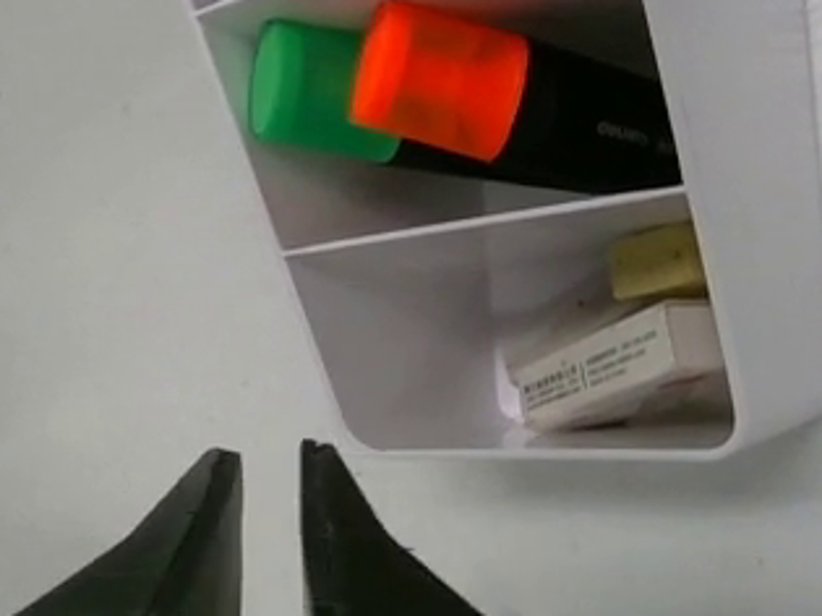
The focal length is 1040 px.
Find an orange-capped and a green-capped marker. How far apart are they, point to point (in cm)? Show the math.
Orange-capped: pixel (437, 79), depth ≈ 21.2 cm
Green-capped marker: pixel (311, 92), depth ≈ 21.7 cm
Difference in the image plane ≈ 2.6 cm
Depth difference = 21.7 - 21.2 = 0.5 cm
Distance = sqrt(difference in the image plane^2 + depth difference^2) = sqrt(2.6^2 + 0.5^2) = 2.6 cm
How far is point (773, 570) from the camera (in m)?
0.252
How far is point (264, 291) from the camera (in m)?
0.359
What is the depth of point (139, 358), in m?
0.402
